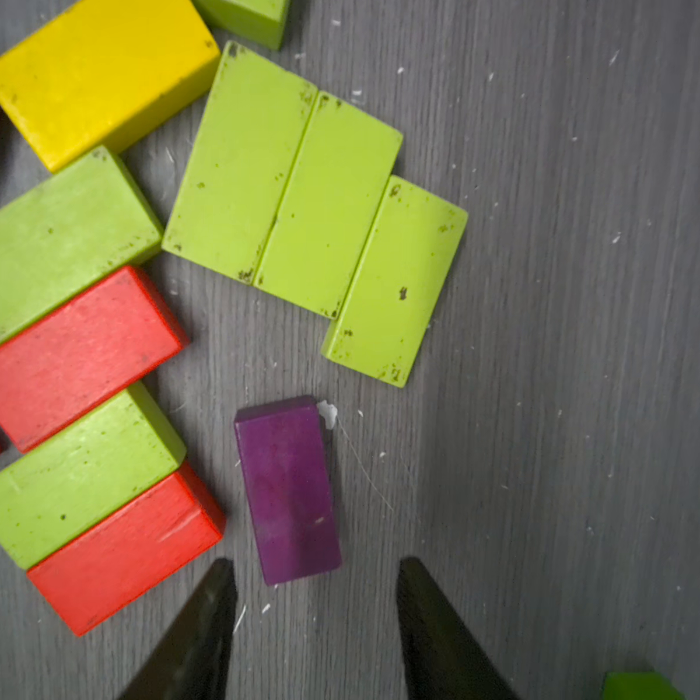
the purple block at (279, 436) side relative to gripper (left/right)	left
the lime green block at (81, 227) in-plane gripper correction (cm; count right and up as positive)	-7, 7
the lime green block at (81, 227) offset from the gripper tips along pointing direction (cm)	6
